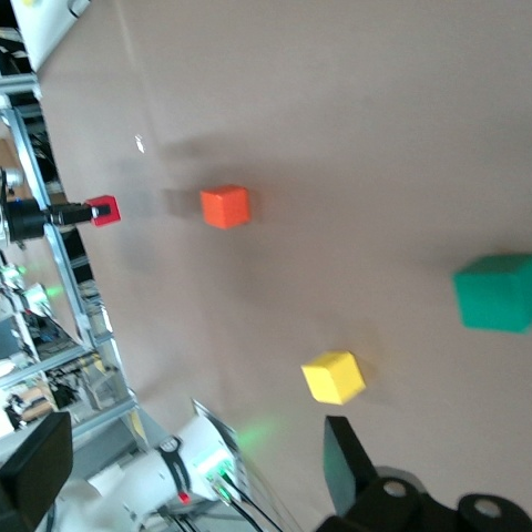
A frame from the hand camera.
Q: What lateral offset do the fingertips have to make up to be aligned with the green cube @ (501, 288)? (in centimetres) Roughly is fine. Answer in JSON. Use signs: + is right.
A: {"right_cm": 22}
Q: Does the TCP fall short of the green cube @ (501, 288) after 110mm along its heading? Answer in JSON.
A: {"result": true}
